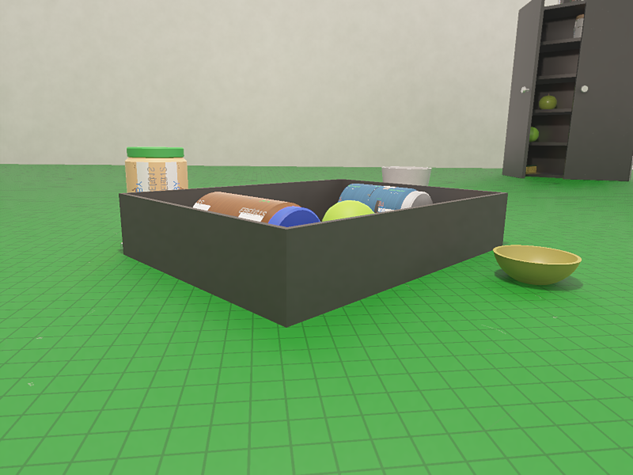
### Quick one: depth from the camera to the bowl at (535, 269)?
41.5 cm

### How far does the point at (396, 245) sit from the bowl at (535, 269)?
13.4 cm

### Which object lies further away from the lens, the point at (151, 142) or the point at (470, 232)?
the point at (151, 142)

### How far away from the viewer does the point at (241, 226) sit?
34.8 cm

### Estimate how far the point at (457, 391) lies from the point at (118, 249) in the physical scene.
46.0 cm

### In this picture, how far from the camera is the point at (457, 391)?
24.4 cm

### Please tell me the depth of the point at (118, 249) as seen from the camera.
55.4 cm

